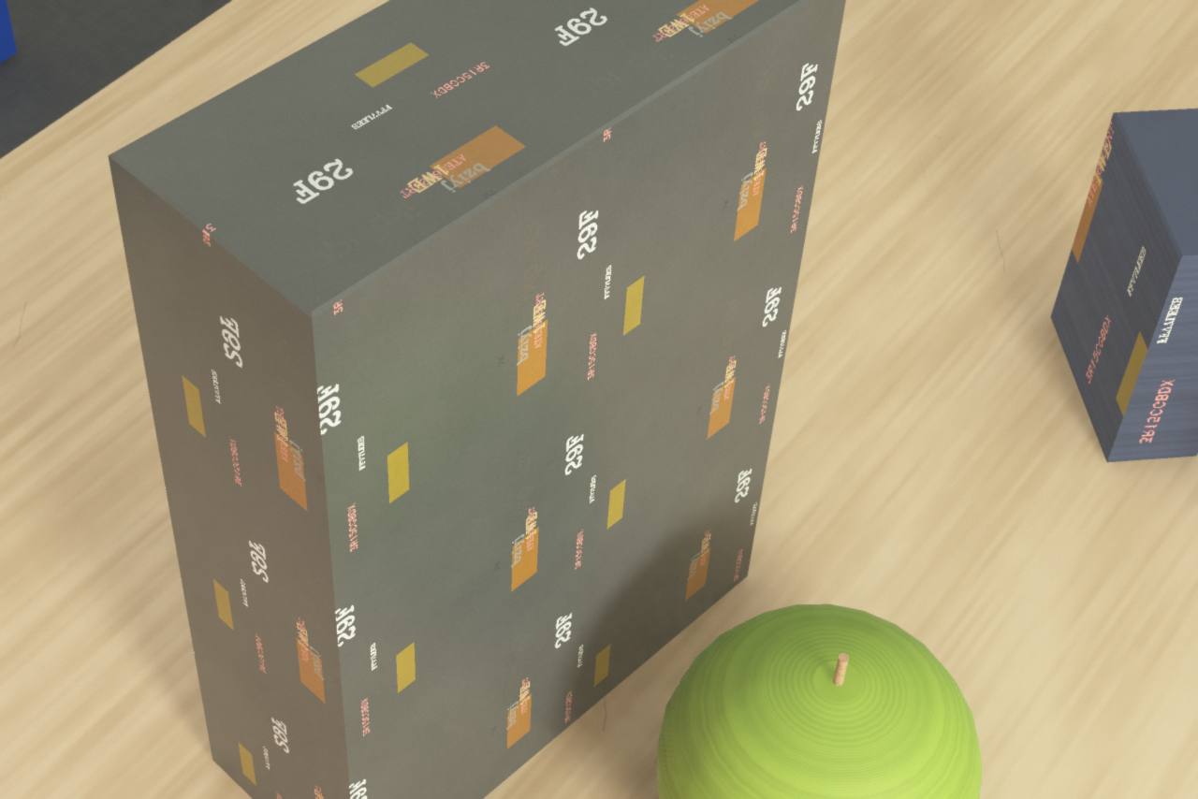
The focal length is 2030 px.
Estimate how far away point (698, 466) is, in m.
0.533
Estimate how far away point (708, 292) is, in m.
0.480
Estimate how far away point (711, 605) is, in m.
0.597
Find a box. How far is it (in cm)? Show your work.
Location: (1137, 289)
Edge pixels: (1124, 112), (1124, 460)
Span in the image = 460 − 112 = 348 px
True span ≈ 10.9 cm
Distance = focal length × true span ÷ span in the image = 2030 × 10.9 ÷ 348 = 63.6 cm
